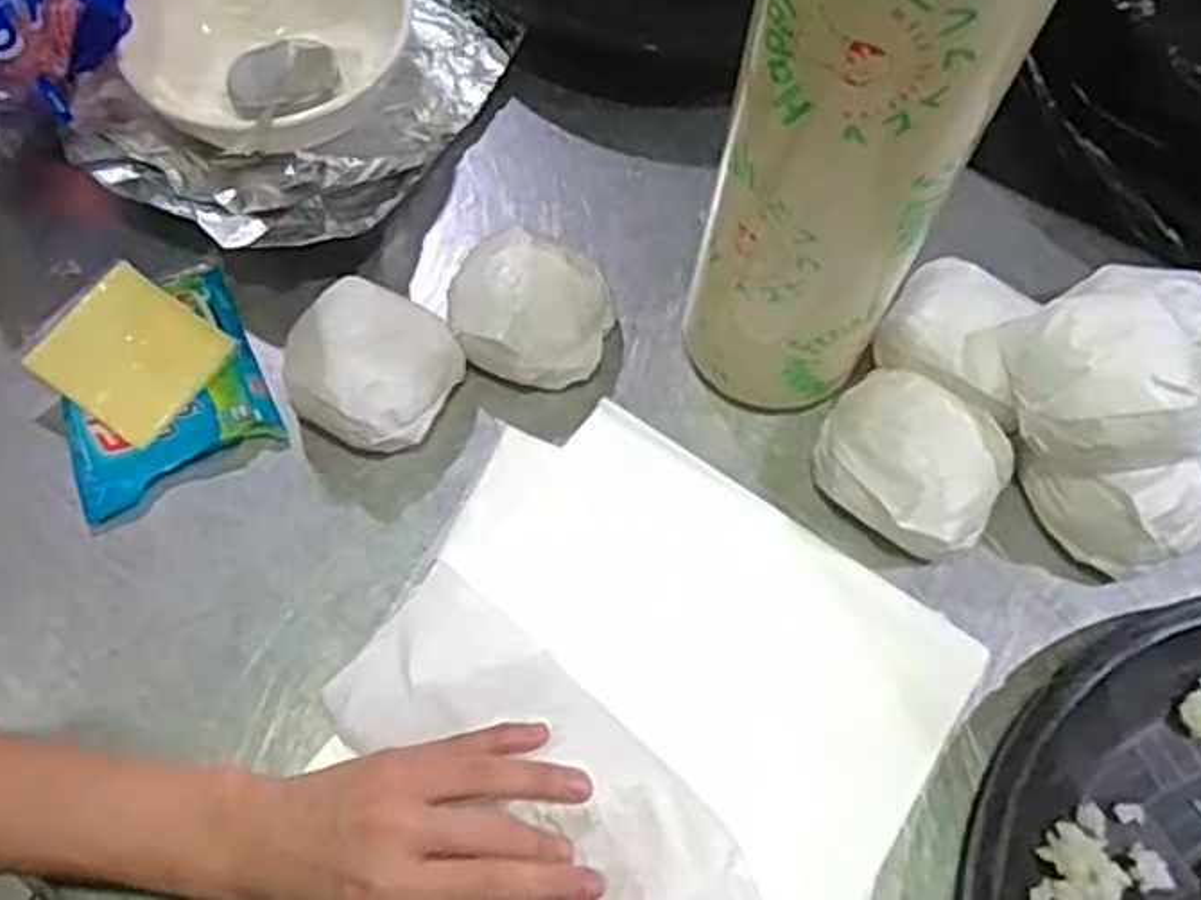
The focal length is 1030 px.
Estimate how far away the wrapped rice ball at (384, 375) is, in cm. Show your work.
Edge pixels: (295, 323), (442, 411)
Real size ~ 9.1 cm
Size in the image = sqrt((442 - 295)**2 + (411 - 323)**2) = 171 px
Depth = focal length * real size / size in the image = 1030 * 9.1 / 171 = 54.8 cm
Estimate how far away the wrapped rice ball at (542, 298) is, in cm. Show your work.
Edge pixels: (451, 279), (604, 345)
Real size ~ 9.1 cm
Size in the image = sqrt((604 - 451)**2 + (345 - 279)**2) = 167 px
Depth = focal length * real size / size in the image = 1030 * 9.1 / 167 = 56.1 cm
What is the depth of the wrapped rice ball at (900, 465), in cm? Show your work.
Edge pixels: (827, 410), (991, 511)
Real size ~ 9.7 cm
Size in the image = sqrt((991 - 827)**2 + (511 - 410)**2) = 193 px
Depth = focal length * real size / size in the image = 1030 * 9.7 / 193 = 51.8 cm
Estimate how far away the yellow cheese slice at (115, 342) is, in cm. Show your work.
Edge pixels: (65, 307), (190, 400)
Real size ~ 8.4 cm
Size in the image = sqrt((190 - 65)**2 + (400 - 307)**2) = 156 px
Depth = focal length * real size / size in the image = 1030 * 8.4 / 156 = 55.5 cm
